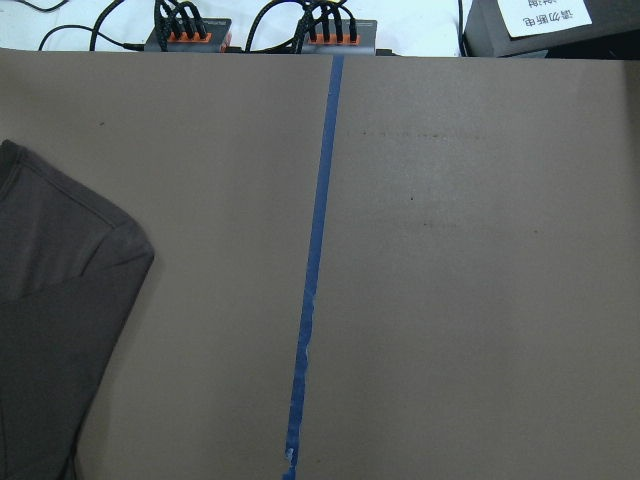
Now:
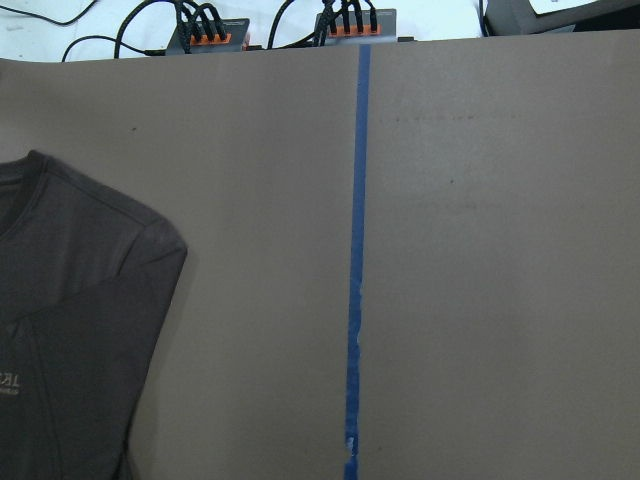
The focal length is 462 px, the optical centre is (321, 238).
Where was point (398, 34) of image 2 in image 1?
[377, 46]
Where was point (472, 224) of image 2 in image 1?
[428, 242]
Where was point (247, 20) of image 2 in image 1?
[229, 20]
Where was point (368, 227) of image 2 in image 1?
[327, 239]
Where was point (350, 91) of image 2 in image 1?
[320, 101]
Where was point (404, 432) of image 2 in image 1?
[346, 445]
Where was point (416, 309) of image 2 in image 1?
[367, 323]
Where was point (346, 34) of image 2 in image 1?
[325, 42]
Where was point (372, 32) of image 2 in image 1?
[351, 42]
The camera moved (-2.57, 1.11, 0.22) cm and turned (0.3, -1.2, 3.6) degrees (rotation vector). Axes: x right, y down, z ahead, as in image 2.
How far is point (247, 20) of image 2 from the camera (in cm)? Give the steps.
Match in image 1: (229, 20)
Lens distortion: small
With the camera's turn undone = (229, 20) rotated by (-0.3, 1.2, -3.6) degrees = (226, 30)
Parallax in x = 226 − 247 = -21 px
Pixels from centre = 226 − 321 = -95 px
Depth = (focal length × move right − pixels from centre × move ahead) / parallax = (462 × (-2.57) − (-95) × 0.22) / (-21) = (-1187.34 − (-20.9)) / (-21) = -1166.44 / (-21) = 55.5 cm
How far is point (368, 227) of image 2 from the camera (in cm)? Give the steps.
Match in image 1: (327, 239)
Lens distortion: small
With the camera's turn undone = (327, 239) rotated by (-0.3, 1.2, -3.6) degrees = (337, 241)
Parallax in x = 337 − 368 = -31 px
Pixels from centre = 337 − 321 = 16 px
Depth = (focal length × move right − pixels from centre × move ahead) / parallax = (462 × (-2.57) − 16 × 0.22) / (-31) = (-1187.34 − 3.52) / (-31) = -1190.86 / (-31) = 38.4 cm
